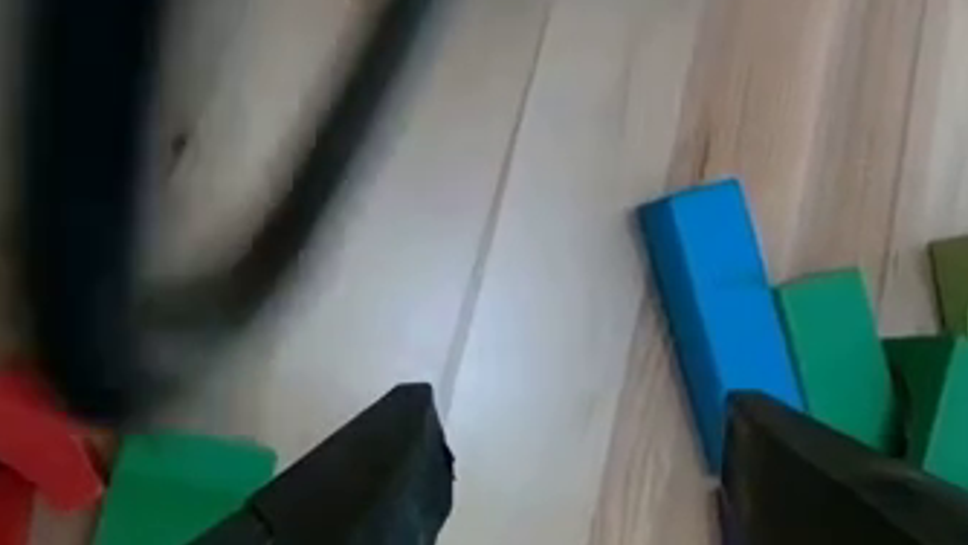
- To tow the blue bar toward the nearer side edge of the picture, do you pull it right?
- yes
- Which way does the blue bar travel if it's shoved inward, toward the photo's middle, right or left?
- left
